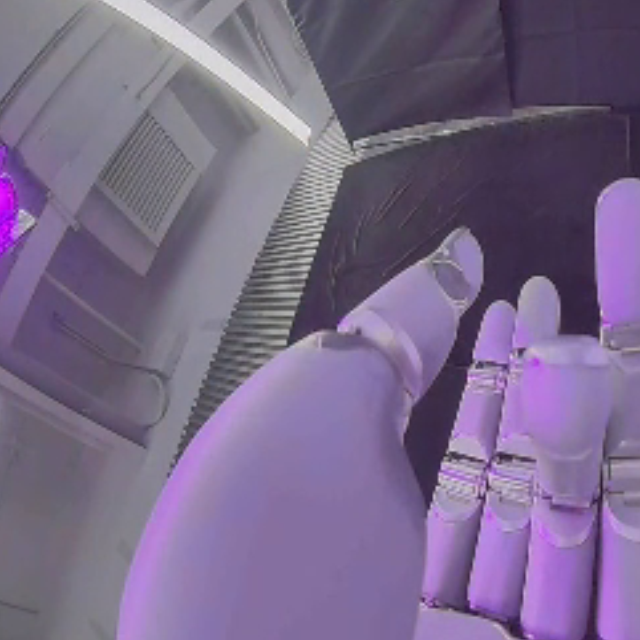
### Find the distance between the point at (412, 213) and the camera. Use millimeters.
about 1116 mm

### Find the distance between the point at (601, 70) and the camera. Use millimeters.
about 830 mm

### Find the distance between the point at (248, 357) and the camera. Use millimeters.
about 1307 mm

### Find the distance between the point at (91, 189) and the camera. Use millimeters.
about 1613 mm

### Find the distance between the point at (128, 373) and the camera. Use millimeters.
about 1655 mm

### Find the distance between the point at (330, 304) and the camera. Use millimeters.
about 1148 mm

